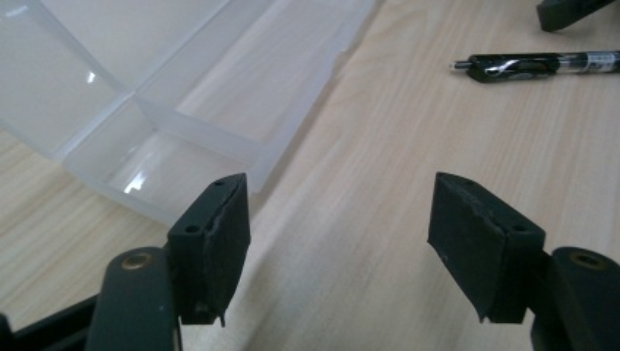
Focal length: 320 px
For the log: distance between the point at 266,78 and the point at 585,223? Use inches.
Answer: approximately 6.7 inches
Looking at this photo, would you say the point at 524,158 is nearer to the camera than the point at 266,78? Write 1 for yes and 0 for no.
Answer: 1
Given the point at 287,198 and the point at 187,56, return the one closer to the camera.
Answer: the point at 287,198
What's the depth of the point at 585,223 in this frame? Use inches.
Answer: approximately 5.5 inches
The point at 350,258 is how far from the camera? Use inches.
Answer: approximately 5.1 inches
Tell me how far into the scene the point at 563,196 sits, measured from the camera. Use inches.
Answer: approximately 5.7 inches
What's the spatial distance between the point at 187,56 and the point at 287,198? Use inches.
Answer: approximately 4.4 inches
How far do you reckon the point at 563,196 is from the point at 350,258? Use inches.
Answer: approximately 4.1 inches
